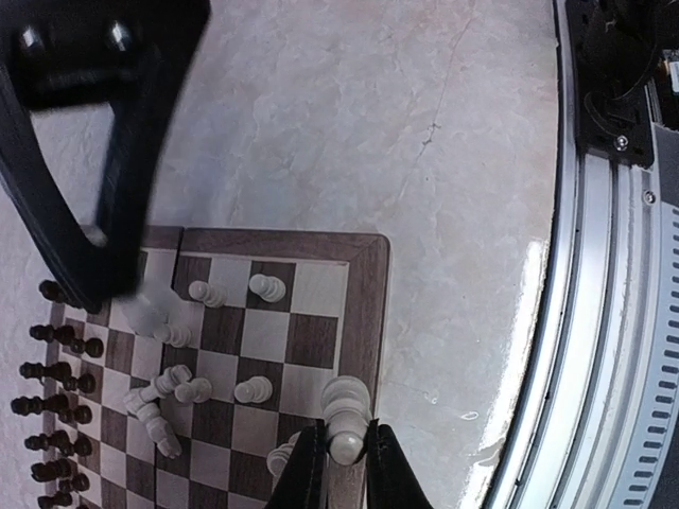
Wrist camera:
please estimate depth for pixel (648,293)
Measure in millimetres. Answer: Looks like 200 millimetres.
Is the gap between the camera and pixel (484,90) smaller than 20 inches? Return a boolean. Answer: true
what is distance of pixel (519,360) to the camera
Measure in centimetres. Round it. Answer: Estimated at 21 centimetres.
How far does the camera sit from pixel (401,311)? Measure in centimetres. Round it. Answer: 24 centimetres or so.
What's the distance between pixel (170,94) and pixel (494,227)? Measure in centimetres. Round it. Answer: ~22 centimetres
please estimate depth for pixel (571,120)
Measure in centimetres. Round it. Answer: I'd say 24 centimetres.
